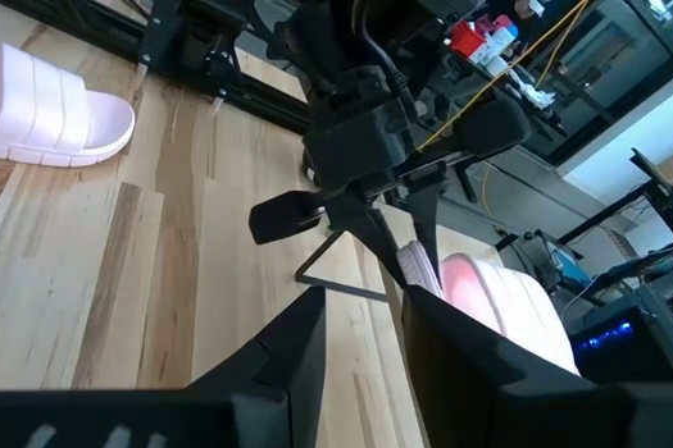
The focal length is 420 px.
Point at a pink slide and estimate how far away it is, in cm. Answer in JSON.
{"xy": [10, 109], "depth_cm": 34.3}
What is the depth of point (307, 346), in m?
0.070
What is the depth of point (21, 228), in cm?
34.4
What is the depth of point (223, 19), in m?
0.536
